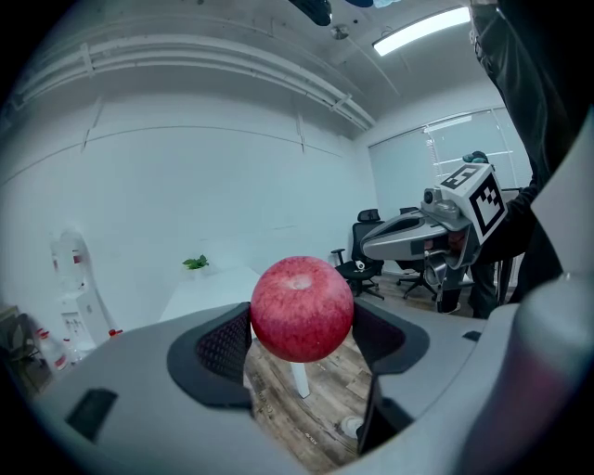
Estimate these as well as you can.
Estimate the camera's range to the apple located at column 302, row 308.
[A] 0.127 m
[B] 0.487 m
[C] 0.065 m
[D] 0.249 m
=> C
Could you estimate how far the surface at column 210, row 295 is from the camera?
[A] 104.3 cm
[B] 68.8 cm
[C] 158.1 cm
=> B
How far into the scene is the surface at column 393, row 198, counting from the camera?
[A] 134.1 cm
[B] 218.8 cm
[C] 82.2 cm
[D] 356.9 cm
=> B
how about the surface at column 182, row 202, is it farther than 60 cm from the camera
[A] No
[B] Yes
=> B
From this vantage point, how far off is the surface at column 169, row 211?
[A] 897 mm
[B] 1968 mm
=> A
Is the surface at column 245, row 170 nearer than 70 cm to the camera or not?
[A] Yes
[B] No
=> B
